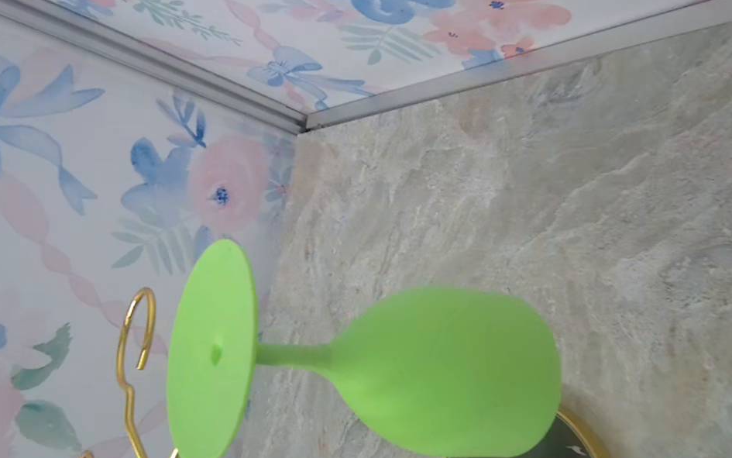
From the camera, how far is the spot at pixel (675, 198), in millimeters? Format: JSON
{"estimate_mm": 366}
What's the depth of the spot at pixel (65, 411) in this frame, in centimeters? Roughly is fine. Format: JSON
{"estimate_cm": 67}
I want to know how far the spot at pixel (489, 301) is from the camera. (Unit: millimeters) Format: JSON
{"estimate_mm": 251}
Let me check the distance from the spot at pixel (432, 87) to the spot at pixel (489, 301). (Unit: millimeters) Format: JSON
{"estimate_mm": 403}
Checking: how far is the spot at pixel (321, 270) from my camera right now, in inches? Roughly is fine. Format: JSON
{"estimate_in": 28}
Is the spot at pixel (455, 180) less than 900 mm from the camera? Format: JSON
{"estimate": true}
